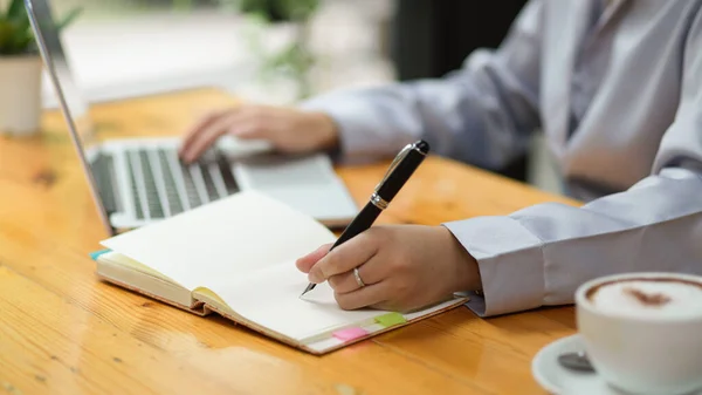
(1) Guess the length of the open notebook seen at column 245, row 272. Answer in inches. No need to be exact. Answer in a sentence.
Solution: The estimate for the length of the open notebook seen at column 245, row 272 is 11 inches.
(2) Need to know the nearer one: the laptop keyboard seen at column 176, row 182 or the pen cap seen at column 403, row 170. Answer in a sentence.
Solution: Between the pen cap seen at column 403, row 170 and the laptop keyboard seen at column 176, row 182, the nearer to the camera turns out to be the pen cap.
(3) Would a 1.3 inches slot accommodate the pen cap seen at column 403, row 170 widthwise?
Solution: Yes
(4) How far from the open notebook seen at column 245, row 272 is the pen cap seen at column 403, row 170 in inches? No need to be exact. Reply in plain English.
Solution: Straight-line distance, the pen cap seen at column 403, row 170 to the open notebook seen at column 245, row 272: 6 inches.
